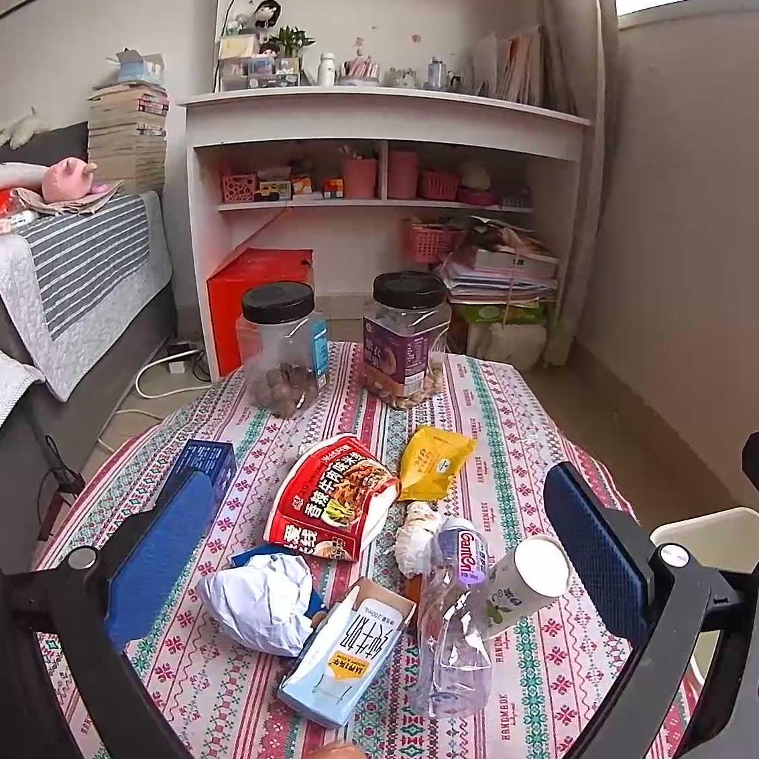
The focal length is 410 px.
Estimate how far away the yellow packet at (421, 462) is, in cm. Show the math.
Actual span ≈ 6.4 cm
Endpoints: (402, 454), (453, 476)
Apparent span = √((453 − 402)² + (476 − 454)²) = 56 px
Depth = focal length × actual span ÷ apparent span = 410 × 6.4 ÷ 56 = 46.9 cm
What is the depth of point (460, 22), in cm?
103.9
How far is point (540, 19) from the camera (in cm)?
88.4
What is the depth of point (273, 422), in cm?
54.2
